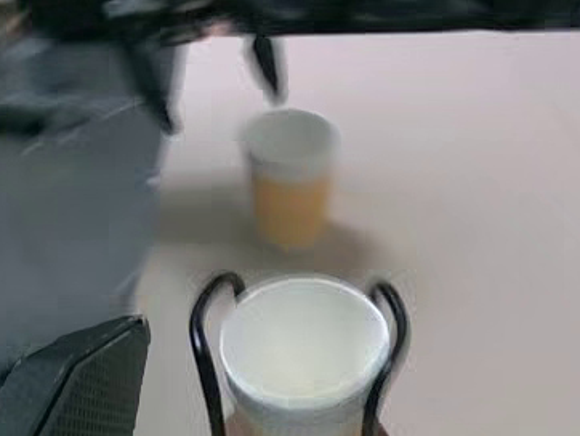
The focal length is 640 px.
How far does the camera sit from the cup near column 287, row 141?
Roughly 42.6 cm.

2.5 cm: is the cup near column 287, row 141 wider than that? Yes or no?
Yes.

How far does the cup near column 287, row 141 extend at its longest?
Roughly 9.9 cm.

